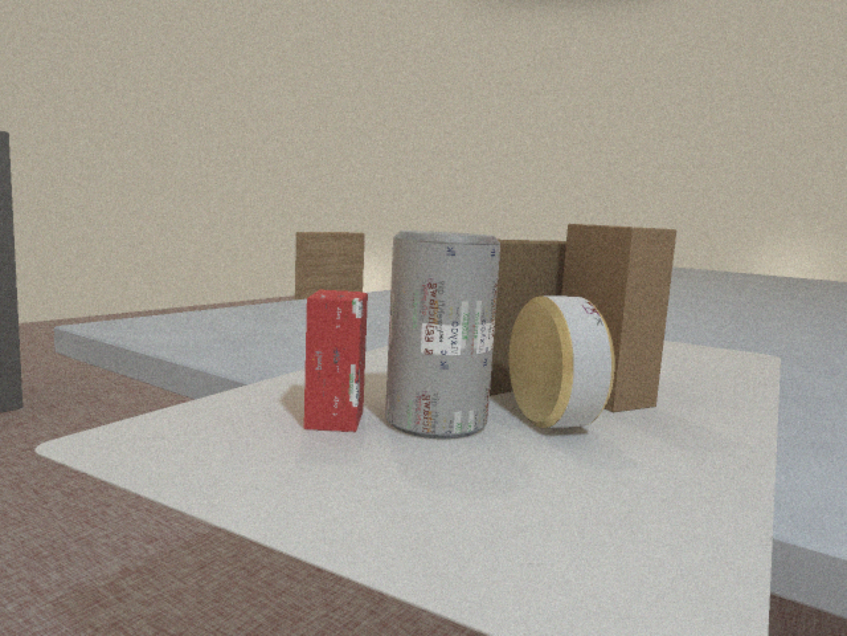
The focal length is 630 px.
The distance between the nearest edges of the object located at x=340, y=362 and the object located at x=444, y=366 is 1.6 cm.
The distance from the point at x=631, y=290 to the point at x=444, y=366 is 15.8 cm.
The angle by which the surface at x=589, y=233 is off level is 90 degrees.
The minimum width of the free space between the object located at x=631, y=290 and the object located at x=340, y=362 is 16.9 cm.
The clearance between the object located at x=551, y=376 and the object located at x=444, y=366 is 2.7 cm.
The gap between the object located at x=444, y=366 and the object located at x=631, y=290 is 10.0 cm.
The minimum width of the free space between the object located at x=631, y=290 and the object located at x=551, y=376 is 3.4 cm.
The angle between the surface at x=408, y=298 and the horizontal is 90 degrees.
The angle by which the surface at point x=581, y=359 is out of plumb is 15 degrees.
